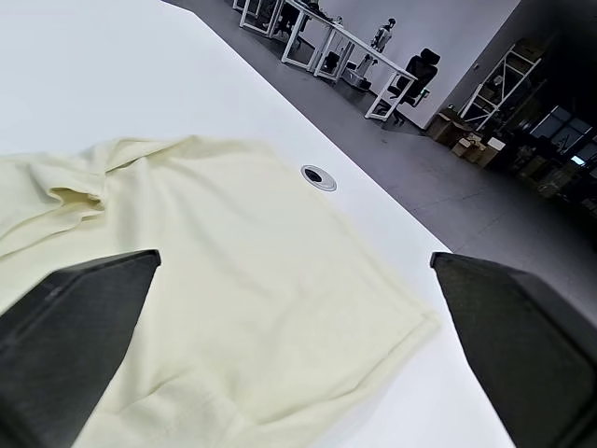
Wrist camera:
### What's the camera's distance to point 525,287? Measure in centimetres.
The depth is 6.1 centimetres.

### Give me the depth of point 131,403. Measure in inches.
It's 5.5 inches away.

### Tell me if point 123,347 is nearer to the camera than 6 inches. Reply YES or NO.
YES

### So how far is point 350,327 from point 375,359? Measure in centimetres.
Best guess: 3.2 centimetres.

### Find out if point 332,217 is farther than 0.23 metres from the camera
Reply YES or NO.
YES

